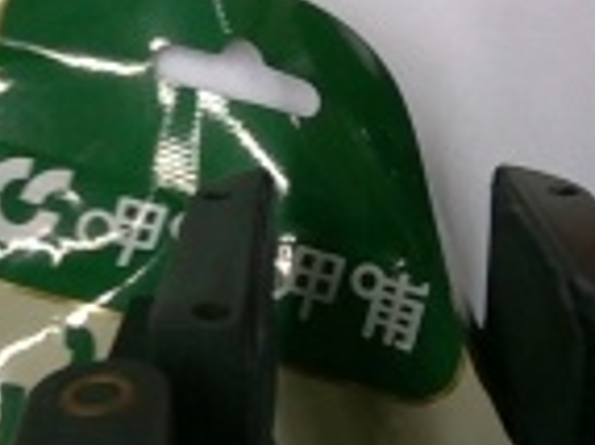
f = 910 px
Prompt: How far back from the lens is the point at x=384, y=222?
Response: The estimated depth of the point at x=384, y=222 from the camera is 0.116 meters.

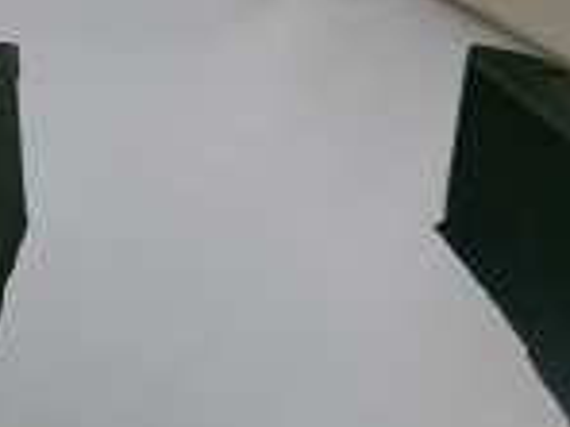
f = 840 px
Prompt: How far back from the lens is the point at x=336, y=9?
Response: The estimated depth of the point at x=336, y=9 from the camera is 0.399 meters.

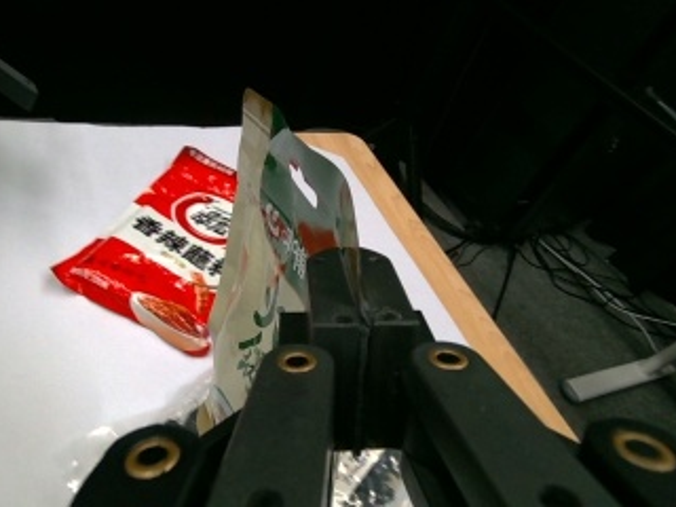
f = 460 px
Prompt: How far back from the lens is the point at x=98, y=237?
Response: The estimated depth of the point at x=98, y=237 from the camera is 0.415 meters.

